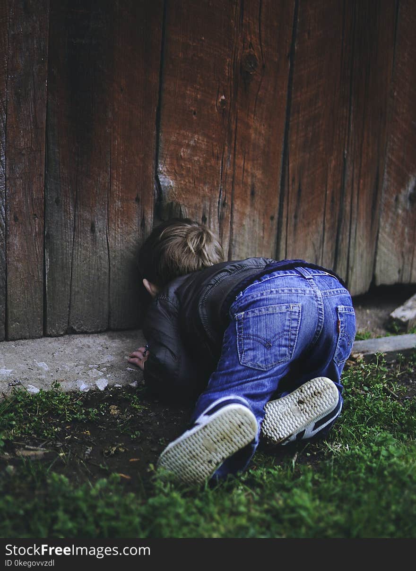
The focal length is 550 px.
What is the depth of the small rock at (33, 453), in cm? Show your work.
Endpoints: (16, 453), (45, 454)
Physical span ~ 10.8 cm
Span in the image = sqrt((45 - 16)**2 + (454 - 453)**2) = 29 px
Depth = focal length * physical span / span in the image = 550 * 10.8 / 29 = 204.8 cm
